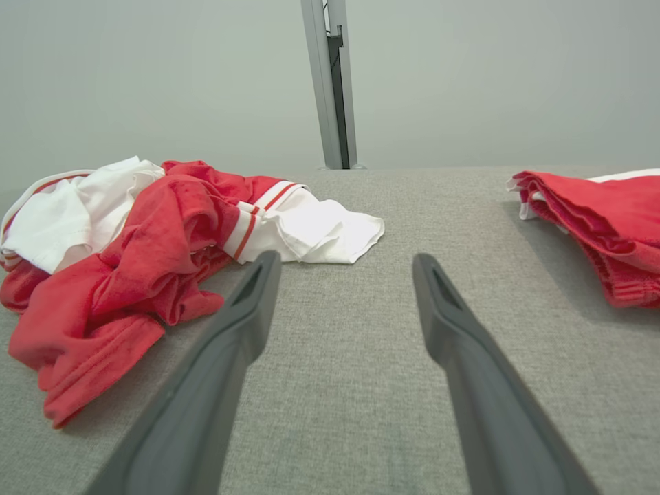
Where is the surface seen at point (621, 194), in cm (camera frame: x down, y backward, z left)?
(-3.4, -20.2, -18.9)

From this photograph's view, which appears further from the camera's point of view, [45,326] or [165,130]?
[165,130]

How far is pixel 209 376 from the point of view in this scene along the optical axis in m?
0.07

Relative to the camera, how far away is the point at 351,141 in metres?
0.70

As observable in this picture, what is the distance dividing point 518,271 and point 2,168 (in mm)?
1233

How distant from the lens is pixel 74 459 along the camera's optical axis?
167mm

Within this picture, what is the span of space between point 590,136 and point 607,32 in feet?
0.57

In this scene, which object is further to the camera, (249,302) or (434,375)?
(434,375)

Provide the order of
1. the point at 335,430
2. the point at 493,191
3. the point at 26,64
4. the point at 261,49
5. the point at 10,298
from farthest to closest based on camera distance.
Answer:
the point at 26,64, the point at 261,49, the point at 493,191, the point at 10,298, the point at 335,430

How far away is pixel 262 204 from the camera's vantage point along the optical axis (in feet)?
0.97

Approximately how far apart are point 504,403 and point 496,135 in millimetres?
679

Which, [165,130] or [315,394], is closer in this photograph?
[315,394]

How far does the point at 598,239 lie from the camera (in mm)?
177

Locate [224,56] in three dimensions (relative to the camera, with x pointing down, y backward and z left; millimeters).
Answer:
(-360, -634, 198)

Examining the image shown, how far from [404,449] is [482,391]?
0.10 meters

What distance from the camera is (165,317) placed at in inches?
7.89

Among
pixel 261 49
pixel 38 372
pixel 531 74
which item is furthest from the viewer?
pixel 261 49

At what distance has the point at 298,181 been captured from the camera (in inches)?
15.80

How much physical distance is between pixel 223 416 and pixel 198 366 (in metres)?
0.01

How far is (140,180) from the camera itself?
10.15 inches

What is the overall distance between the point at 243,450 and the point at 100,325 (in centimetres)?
10.3

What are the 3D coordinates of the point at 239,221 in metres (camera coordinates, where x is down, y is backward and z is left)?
(-0.018, -0.224, 0.059)

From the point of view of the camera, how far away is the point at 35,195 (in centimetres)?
24.8
